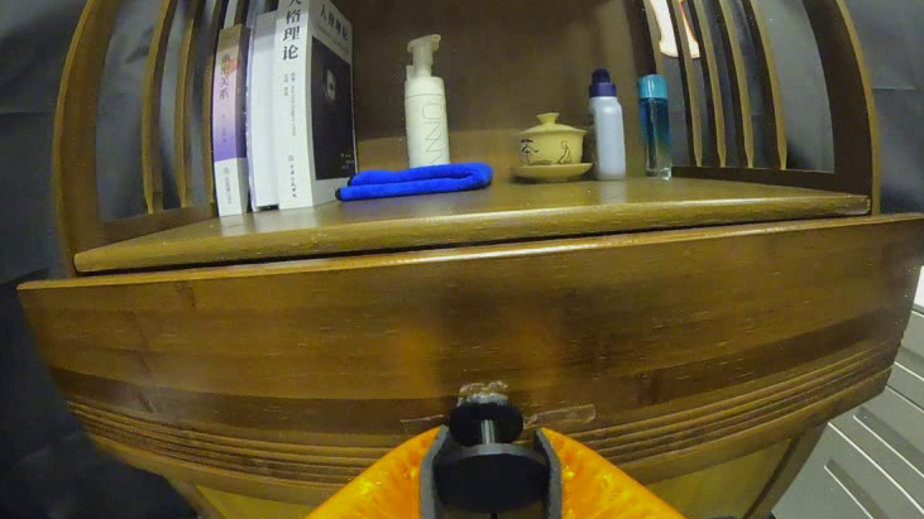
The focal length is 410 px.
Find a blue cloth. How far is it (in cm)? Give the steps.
Position in the image: (413, 181)
Opposite edges: (342, 187), (491, 175)
Size in pixels = sqrt((491 - 342)**2 + (187 - 175)**2) = 149 px
Actual size ~ 14.0 cm
Distance from the camera = focal length * actual size / size in pixels = 410 * 14.0 / 149 = 38.5 cm
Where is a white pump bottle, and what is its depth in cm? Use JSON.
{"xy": [426, 105], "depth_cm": 38.9}
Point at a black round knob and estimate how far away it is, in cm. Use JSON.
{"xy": [487, 456], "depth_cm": 11.7}
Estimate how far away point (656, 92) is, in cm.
40.8
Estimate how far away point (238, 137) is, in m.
0.336
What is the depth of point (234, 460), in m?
0.155
